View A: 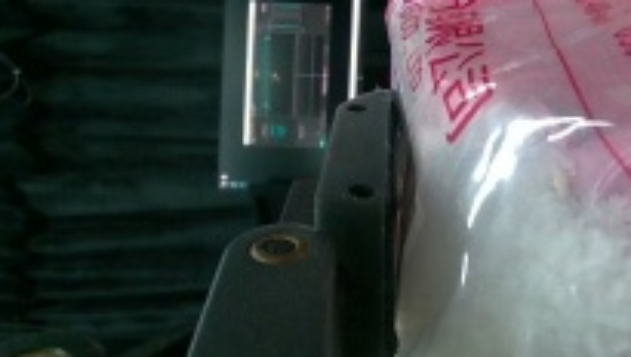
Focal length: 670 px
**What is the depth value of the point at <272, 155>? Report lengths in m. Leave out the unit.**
1.88

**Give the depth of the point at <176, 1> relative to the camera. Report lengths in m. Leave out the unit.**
2.24

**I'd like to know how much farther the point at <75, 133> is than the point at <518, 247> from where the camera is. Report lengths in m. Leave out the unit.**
2.27

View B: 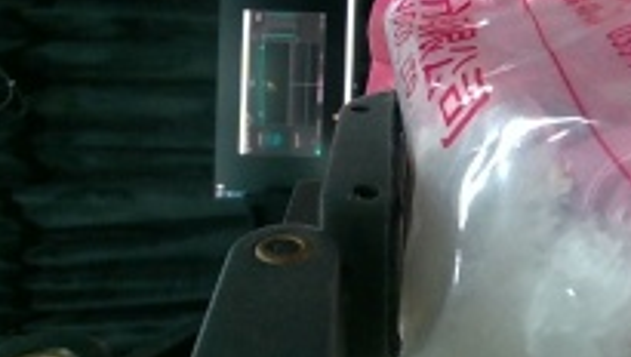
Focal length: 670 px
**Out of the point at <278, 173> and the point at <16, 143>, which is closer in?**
point at <278, 173>

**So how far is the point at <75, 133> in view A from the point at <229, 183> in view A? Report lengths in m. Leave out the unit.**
0.72

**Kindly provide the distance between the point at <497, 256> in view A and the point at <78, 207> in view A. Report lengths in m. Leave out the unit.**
2.45

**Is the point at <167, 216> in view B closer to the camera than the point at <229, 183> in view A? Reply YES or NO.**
NO.

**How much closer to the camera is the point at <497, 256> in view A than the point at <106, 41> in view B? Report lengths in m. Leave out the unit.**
2.21

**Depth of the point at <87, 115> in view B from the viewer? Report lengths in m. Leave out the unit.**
2.33

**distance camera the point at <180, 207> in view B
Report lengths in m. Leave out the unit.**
2.34

